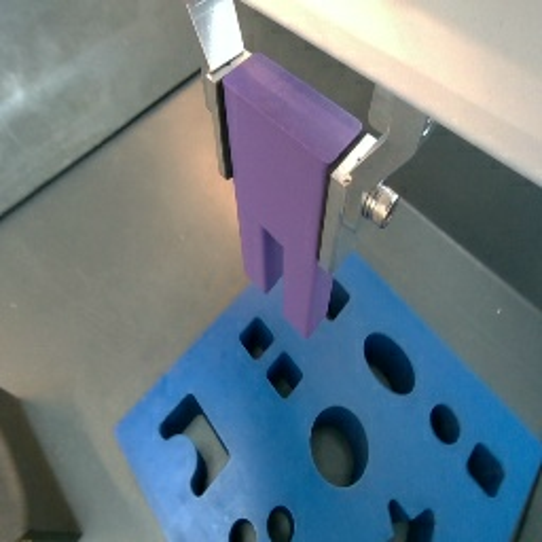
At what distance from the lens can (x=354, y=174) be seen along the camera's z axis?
10.5cm

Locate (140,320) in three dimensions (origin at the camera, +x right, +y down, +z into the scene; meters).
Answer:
(-0.126, 0.038, 0.334)

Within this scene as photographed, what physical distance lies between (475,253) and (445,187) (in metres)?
0.066

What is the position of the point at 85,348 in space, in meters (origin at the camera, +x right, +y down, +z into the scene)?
(-0.176, 0.057, 0.322)

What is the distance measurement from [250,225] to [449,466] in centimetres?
19.7

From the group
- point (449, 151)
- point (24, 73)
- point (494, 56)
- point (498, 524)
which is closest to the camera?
point (494, 56)

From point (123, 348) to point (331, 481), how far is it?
213 mm

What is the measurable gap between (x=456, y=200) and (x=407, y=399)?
0.187 meters

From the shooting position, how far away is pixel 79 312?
1.108ft

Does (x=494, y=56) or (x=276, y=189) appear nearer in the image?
(x=494, y=56)

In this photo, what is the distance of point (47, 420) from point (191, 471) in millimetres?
156

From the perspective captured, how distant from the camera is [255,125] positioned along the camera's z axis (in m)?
0.124

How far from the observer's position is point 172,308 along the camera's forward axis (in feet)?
1.114

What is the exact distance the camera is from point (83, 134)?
16.68 inches

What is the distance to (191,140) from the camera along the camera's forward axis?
44.1 cm

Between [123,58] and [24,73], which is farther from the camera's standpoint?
[123,58]

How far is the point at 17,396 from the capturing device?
0.992 feet

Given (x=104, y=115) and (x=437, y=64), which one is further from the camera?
(x=104, y=115)

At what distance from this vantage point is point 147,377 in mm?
310

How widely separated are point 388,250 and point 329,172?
0.286 metres

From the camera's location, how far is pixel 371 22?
7.3 centimetres

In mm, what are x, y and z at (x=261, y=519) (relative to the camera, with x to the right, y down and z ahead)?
(-2, 125, 220)

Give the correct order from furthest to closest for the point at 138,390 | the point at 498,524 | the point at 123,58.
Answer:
the point at 123,58
the point at 138,390
the point at 498,524
